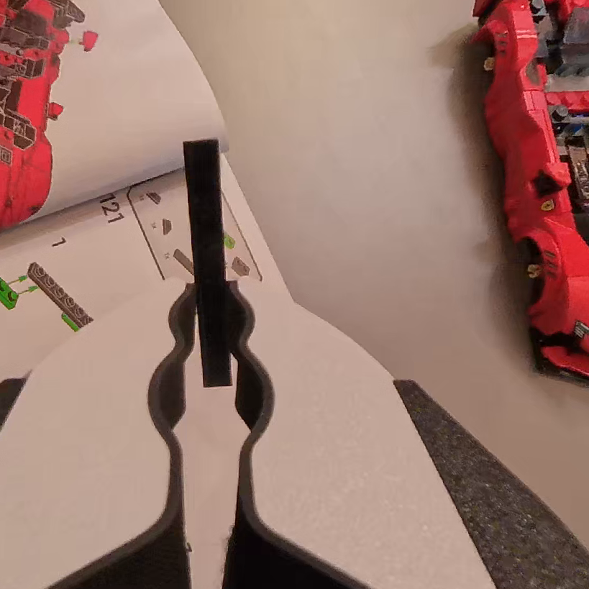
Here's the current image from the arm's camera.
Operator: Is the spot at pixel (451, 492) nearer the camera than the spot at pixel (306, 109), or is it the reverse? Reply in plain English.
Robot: In the depth comparison of the spot at pixel (451, 492) and the spot at pixel (306, 109), the closer one is the spot at pixel (451, 492).
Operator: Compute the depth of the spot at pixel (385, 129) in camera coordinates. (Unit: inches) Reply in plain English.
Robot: In camera coordinates, the spot at pixel (385, 129) has a depth of 9.7 in.
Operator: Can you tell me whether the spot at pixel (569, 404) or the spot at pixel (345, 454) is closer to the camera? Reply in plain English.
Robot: Between the spot at pixel (569, 404) and the spot at pixel (345, 454), the one that comes first in depth is the spot at pixel (345, 454).
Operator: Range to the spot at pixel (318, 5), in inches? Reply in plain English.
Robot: From where the picture was taken, the spot at pixel (318, 5) is about 10.2 in away.
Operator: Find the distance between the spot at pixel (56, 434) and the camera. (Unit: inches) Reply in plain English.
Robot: The camera sees the spot at pixel (56, 434) at a depth of 3.1 in.
